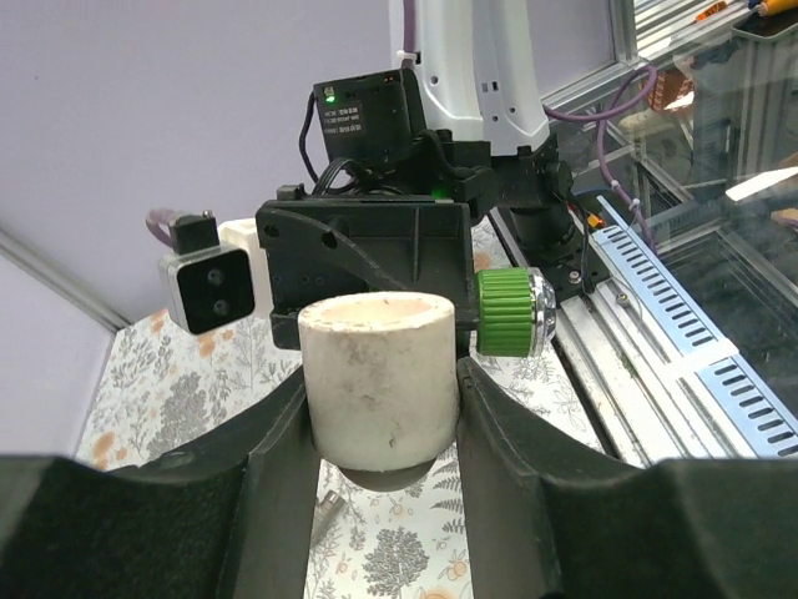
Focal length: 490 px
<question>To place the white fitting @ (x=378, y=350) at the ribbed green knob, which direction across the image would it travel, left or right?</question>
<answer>right</answer>
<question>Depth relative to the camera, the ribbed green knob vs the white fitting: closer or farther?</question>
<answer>farther</answer>
